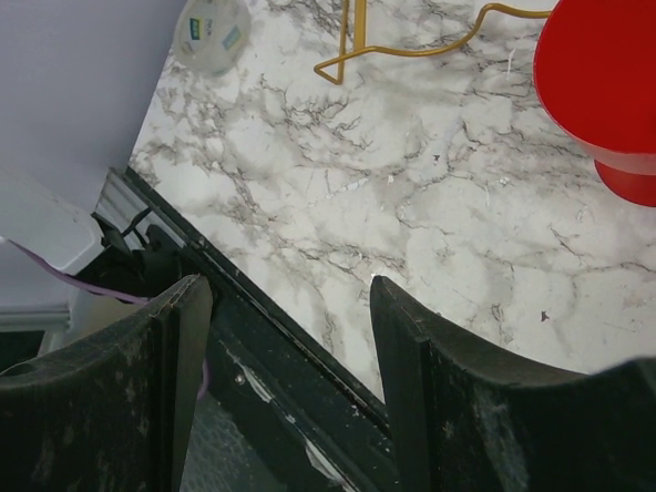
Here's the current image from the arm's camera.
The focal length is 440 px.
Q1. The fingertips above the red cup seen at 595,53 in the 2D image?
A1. no

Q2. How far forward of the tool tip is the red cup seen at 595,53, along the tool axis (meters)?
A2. 0.098 meters

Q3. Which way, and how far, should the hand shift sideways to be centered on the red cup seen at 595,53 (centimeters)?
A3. 13.4 centimeters right

